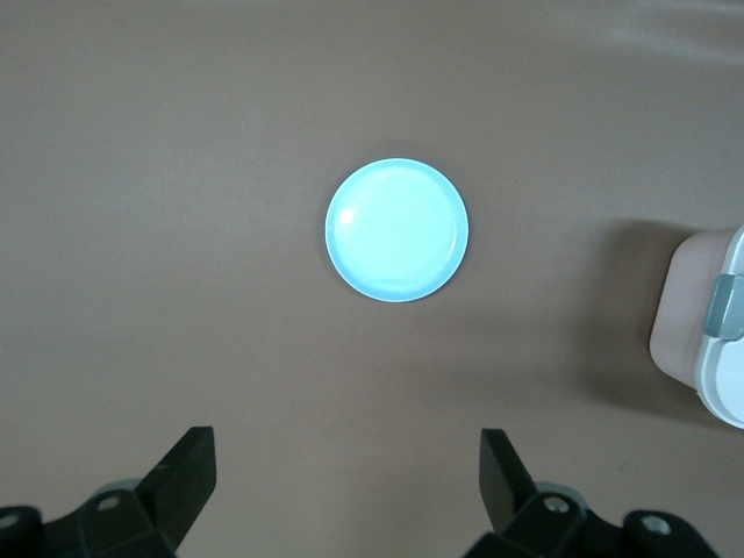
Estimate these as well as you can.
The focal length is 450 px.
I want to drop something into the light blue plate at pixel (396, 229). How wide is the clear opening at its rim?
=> 17cm.
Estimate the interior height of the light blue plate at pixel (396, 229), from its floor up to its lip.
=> 1cm.
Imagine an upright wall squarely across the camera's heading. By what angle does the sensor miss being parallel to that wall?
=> 87°.
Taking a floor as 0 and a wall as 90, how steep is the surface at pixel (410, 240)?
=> 1°.
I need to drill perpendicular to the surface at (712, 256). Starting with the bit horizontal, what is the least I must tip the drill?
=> 10°.
